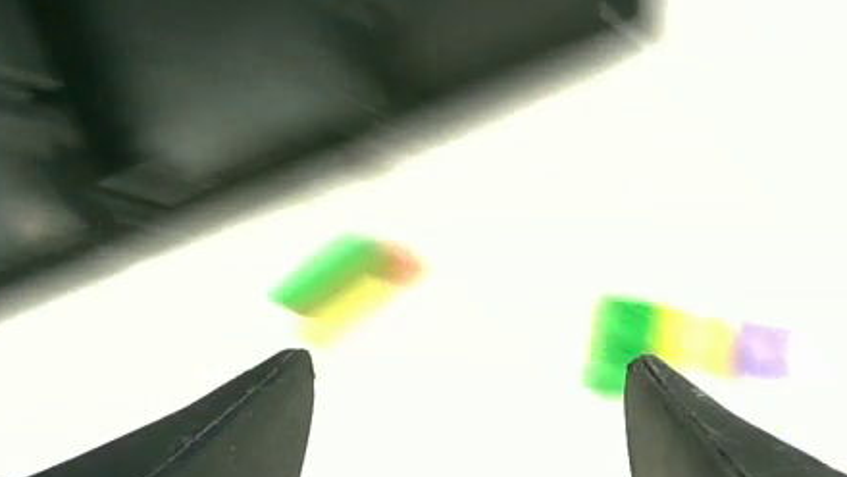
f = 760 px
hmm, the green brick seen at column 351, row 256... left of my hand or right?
left

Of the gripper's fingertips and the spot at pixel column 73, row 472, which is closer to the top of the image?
the gripper's fingertips

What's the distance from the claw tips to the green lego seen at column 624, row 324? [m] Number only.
0.186

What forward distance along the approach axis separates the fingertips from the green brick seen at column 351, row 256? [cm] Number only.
12.1

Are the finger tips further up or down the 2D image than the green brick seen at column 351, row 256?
down

